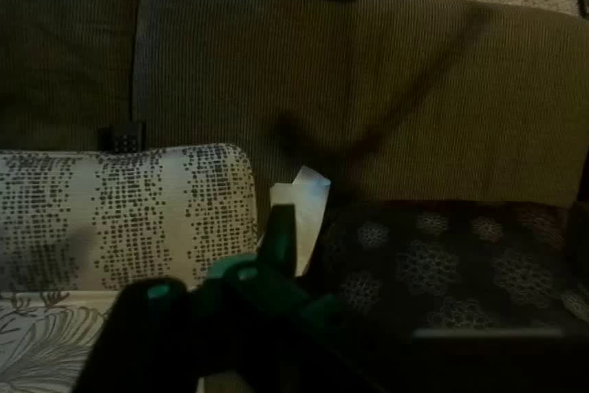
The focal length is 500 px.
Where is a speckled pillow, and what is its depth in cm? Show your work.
Location: (21, 221)
Edges: (75, 152), (75, 289)
Span in pixels = 289 - 152 = 137 px
Real span: about 19.2 cm
Distance = focal length * real span / span in pixels = 500 * 19.2 / 137 = 70.1 cm
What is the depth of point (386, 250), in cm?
79.3
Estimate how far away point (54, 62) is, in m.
0.80
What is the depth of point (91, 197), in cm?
68.1
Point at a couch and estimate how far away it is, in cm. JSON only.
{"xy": [440, 98], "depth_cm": 88.8}
